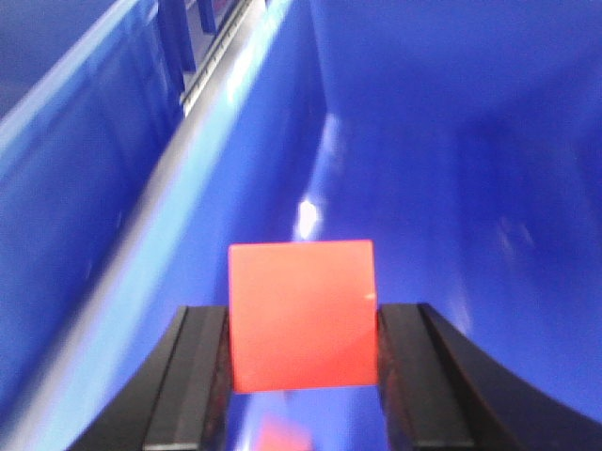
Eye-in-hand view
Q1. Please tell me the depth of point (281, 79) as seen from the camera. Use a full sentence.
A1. The distance from the camera to point (281, 79) is 41.2 cm.

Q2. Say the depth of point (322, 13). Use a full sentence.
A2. The distance between the lens and point (322, 13) is 47.7 cm.

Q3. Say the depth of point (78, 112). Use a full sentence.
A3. The camera is separated from point (78, 112) by 35.5 cm.

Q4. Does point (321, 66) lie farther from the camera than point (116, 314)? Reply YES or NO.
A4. YES

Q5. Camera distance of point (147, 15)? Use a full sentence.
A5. The range from the camera to point (147, 15) is 43.4 cm.

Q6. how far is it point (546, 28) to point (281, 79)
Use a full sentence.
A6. Measured in 3D, the distance from point (546, 28) to point (281, 79) is 25.7 cm.

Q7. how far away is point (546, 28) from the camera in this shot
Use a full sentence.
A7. From the viewpoint of this photo, point (546, 28) is 44.3 cm away.

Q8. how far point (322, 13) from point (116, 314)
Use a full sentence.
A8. The Euclidean distance from point (322, 13) to point (116, 314) measures 38.0 cm.

